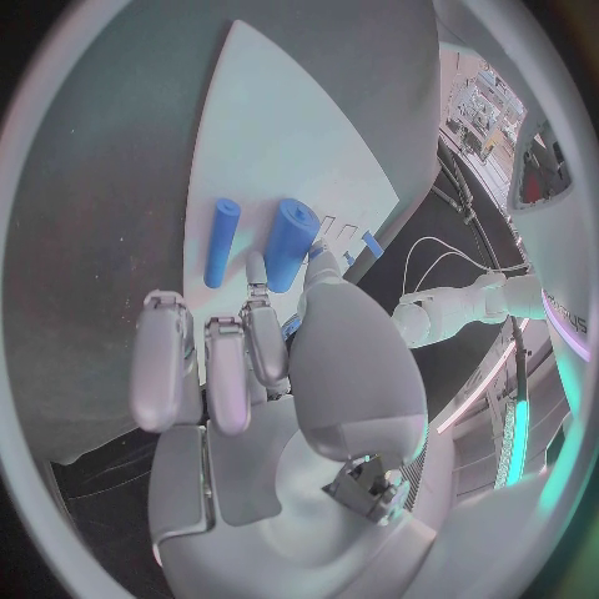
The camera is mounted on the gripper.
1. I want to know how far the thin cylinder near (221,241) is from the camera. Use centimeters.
8.9
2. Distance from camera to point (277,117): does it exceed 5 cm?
yes
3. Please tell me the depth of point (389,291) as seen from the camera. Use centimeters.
72.9
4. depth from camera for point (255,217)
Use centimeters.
11.3
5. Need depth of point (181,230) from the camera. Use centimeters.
8.5
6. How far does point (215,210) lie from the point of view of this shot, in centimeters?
8.2
